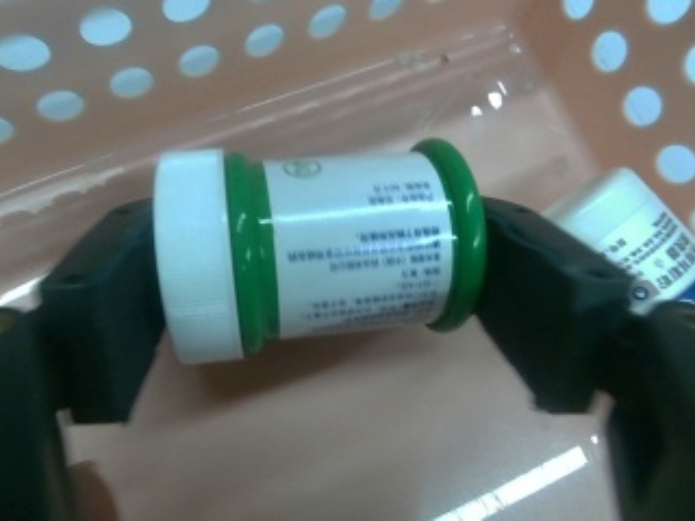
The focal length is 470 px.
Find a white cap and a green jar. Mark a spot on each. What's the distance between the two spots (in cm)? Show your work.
White cap: pixel (190, 198), depth ≈ 7.5 cm
Green jar: pixel (313, 244), depth ≈ 7.4 cm
Gap in the image plane ≈ 2.1 cm
Depth gap = 7.5 - 7.4 = 0.1 cm
Total distance = sqrt(gap in the image plane^2 + depth gap^2) = sqrt(2.1^2 + 0.1^2) = 2.1 cm
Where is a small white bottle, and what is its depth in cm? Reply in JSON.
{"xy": [613, 213], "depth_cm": 8.9}
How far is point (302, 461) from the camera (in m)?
0.105
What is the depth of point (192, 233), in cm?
7.2
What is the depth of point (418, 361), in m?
0.111
